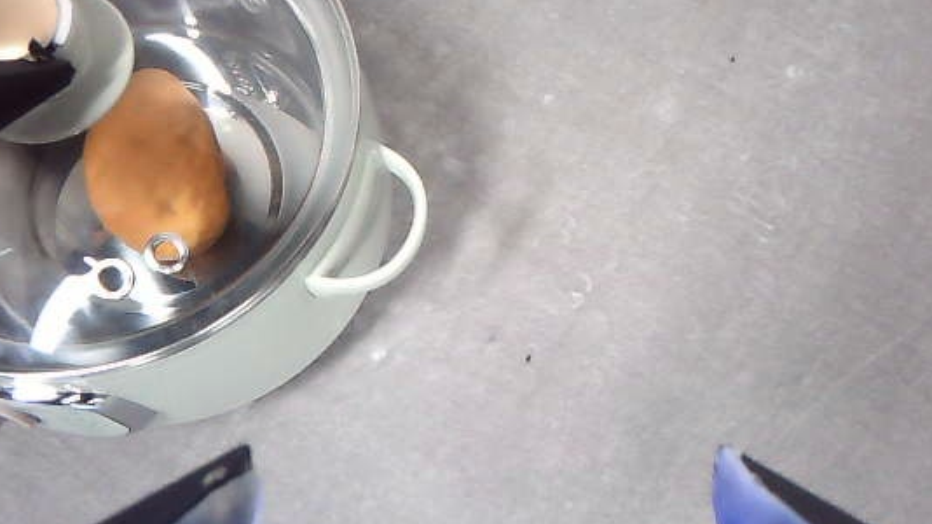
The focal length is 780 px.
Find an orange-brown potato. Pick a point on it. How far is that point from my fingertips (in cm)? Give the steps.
Where the fingertips would meet: at (488, 465), depth ≈ 13.4 cm
Orange-brown potato: at (154, 166), depth ≈ 36.2 cm
Ahead = object depth - fingertip depth = 36.2 - 13.4 = 22.8 cm
Right of the fingertips ≈ -15.3 cm
Down from the fingertips ≈ -9.3 cm
Total distance = sqrt(ahead^2 + right^2 + down^2) = sqrt(22.8^2 + (-15.3)^2 + (-9.3)^2) = 29.0 cm
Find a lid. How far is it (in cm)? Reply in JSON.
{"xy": [27, 282], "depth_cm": 40.8}
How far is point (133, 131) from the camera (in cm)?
36.4
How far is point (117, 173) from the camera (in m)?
0.361
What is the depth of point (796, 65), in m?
0.509
